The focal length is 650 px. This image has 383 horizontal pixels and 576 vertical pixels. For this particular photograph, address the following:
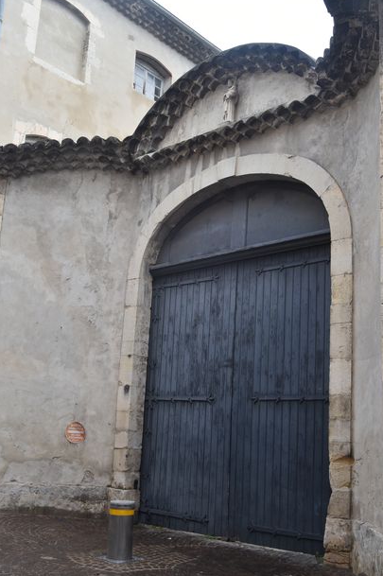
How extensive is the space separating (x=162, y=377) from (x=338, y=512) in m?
2.87

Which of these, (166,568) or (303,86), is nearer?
(166,568)

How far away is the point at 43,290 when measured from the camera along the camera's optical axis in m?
8.00

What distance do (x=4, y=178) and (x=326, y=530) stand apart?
5.57m

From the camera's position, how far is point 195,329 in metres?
7.50

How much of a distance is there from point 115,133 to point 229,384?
710cm

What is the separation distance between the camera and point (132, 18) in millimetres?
12837

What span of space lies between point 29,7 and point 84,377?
22.9 feet

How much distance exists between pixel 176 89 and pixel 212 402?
12.8 feet

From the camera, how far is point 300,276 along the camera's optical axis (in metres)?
6.58

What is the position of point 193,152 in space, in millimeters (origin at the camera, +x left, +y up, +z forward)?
(-23, 1609, 7758)

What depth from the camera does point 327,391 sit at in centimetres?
607

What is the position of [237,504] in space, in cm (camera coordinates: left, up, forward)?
(-47, -220, 660)

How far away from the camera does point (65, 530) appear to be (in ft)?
22.1

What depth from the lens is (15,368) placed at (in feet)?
25.4

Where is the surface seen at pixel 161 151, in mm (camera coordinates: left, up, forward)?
(370, 1665, 7976)

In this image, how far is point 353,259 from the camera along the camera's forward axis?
5891 mm

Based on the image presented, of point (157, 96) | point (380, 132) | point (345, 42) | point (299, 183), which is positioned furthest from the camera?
point (157, 96)

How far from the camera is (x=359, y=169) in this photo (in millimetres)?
5911

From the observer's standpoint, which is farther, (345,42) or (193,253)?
(193,253)

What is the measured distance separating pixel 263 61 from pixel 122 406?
14.0ft

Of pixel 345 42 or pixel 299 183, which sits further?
pixel 299 183

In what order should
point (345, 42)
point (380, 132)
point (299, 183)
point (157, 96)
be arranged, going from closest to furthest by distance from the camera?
point (380, 132) < point (345, 42) < point (299, 183) < point (157, 96)
